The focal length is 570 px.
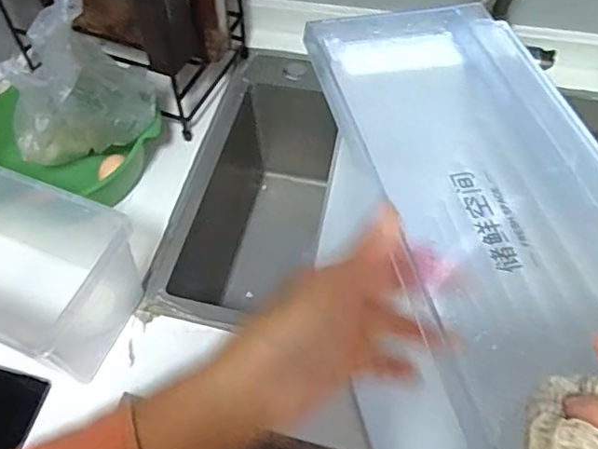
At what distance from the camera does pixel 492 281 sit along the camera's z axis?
0.536 m

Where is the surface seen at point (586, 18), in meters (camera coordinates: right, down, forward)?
(0.393, -0.284, 0.798)

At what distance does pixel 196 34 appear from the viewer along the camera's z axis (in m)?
0.701

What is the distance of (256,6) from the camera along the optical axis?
88.6 cm

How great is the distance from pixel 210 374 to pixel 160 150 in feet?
1.820

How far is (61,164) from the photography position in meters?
0.755

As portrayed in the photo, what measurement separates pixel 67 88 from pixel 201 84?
325mm

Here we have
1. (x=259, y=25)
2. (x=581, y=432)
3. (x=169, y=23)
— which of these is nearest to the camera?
(x=581, y=432)

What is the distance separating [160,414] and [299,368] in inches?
2.80

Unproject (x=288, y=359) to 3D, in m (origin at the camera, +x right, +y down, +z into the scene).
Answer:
(-0.006, 0.064, 0.279)

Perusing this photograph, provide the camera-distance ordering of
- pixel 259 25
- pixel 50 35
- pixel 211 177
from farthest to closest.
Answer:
1. pixel 259 25
2. pixel 211 177
3. pixel 50 35

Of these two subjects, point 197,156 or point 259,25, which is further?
point 259,25

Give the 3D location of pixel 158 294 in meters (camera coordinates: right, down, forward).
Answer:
(-0.165, 0.082, 0.664)

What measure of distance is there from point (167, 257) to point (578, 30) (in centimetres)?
64.2

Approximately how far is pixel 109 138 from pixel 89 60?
10.9 centimetres

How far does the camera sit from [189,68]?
84.0 cm

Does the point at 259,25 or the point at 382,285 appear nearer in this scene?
the point at 382,285

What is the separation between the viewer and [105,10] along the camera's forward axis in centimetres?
77.4

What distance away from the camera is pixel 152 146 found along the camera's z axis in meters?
0.780

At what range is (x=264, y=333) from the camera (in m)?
0.270

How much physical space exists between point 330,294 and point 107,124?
453mm

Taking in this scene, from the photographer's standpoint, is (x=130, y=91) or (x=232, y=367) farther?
(x=130, y=91)

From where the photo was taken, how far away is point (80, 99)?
0.572m
